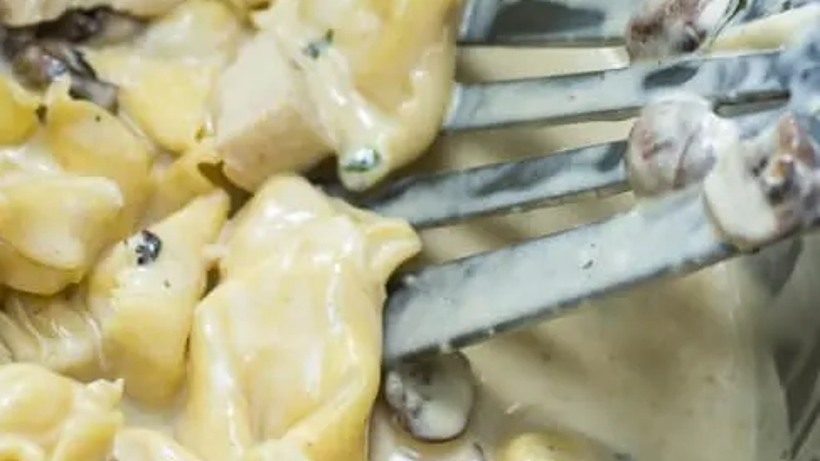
By my estimate, the pasta dumpling @ [293, 328] is 15.0 inches from the camera.
The estimated depth of the spot at [209, 190] from the camera is 15.9 inches.
The camera sees the spot at [372, 317] at a depth of 15.0 inches.
Between the spot at [96, 170] and the pasta dumpling @ [293, 328], the distance is 1.6 inches.
The distance between the lens and the spot at [96, 170] is 15.6 inches.
The z-distance from the camera to the spot at [798, 286] is 15.7 inches.
